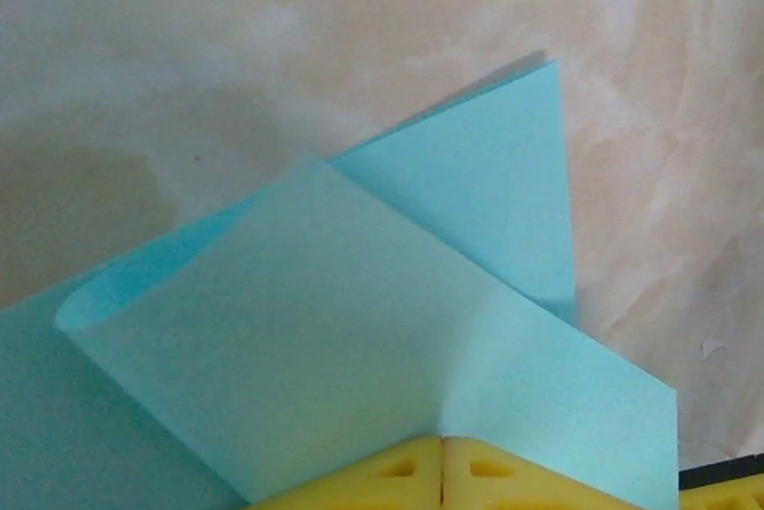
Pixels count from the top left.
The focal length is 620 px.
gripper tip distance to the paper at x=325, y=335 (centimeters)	3.5
